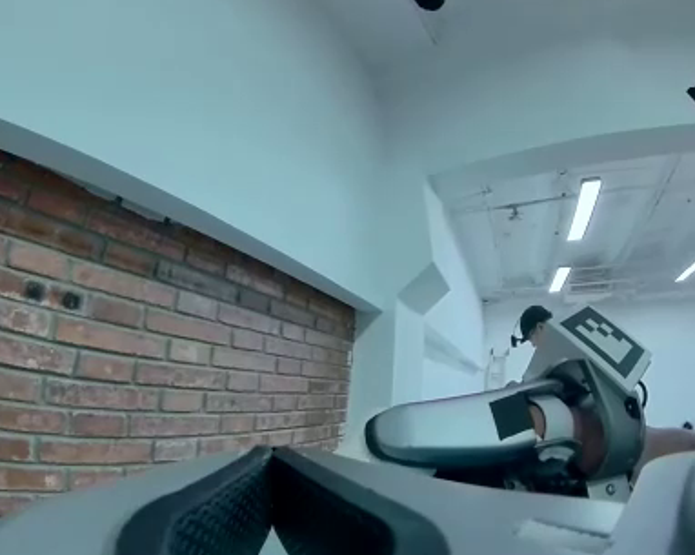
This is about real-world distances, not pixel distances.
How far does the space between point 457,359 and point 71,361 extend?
11.854 ft

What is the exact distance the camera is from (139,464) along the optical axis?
0.370 meters

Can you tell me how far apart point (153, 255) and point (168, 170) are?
0.633 ft

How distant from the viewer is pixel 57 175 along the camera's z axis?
0.325m

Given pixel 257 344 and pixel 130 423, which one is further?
pixel 257 344

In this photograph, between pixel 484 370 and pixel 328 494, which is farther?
pixel 484 370

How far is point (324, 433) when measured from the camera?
0.941 metres

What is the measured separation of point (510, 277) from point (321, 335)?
210.32 inches

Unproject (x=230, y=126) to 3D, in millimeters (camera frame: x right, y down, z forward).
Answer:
(-260, -373, 583)

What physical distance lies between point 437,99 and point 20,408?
7.022 feet

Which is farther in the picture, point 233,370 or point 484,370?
point 484,370

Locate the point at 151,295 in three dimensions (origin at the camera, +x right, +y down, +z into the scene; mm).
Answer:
(-407, 30, 477)

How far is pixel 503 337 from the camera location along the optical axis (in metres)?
5.771

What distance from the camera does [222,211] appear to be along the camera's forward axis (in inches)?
20.72

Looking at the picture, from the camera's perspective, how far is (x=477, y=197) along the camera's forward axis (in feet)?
9.798

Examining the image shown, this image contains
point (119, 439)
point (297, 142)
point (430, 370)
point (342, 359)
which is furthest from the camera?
point (430, 370)

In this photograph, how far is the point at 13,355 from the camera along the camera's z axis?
22.0 centimetres

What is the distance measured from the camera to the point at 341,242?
944 mm

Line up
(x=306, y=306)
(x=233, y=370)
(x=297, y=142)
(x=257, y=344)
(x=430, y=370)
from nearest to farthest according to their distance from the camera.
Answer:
1. (x=233, y=370)
2. (x=257, y=344)
3. (x=297, y=142)
4. (x=306, y=306)
5. (x=430, y=370)

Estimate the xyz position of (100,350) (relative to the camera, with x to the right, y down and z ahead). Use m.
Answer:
(-0.452, 0.129, 0.362)

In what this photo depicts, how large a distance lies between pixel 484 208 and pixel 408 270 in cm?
250.0

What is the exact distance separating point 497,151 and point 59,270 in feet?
5.551

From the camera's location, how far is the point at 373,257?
1.176 m
